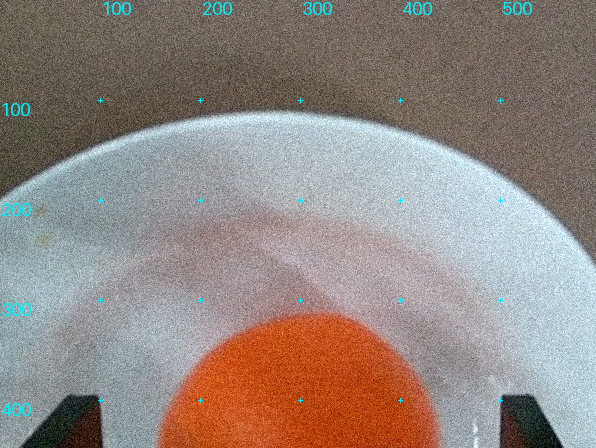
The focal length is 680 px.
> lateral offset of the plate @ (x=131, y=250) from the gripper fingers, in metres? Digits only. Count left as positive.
0.049
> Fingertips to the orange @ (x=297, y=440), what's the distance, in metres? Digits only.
0.012
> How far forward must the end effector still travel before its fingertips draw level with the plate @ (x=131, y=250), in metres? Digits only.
0.026
